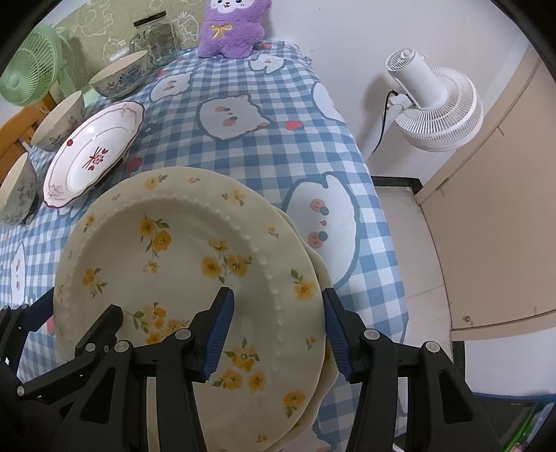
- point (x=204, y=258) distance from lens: 13.7 centimetres
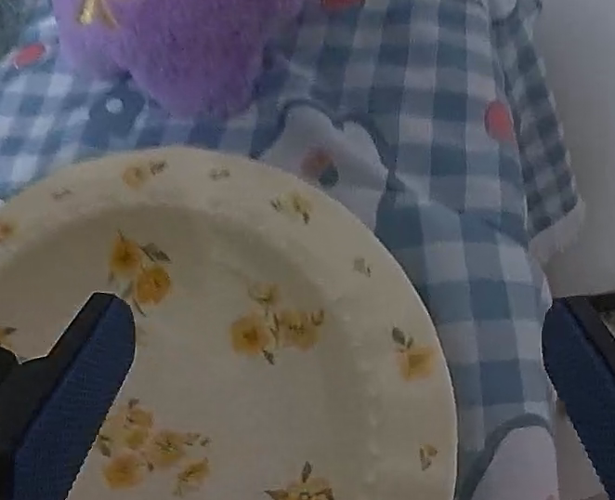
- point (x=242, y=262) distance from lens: 20.2 centimetres
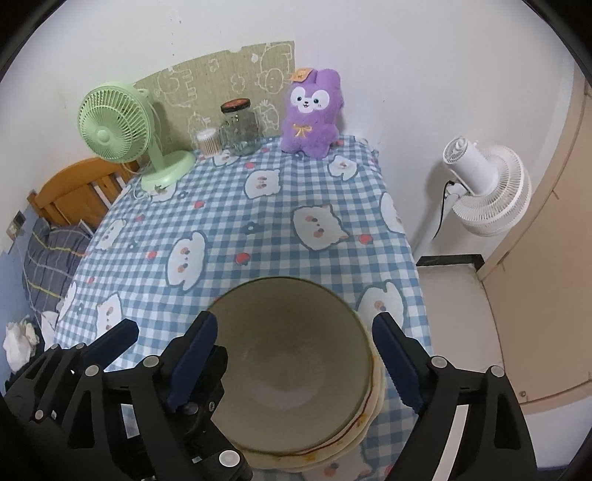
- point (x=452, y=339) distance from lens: 87.5 centimetres
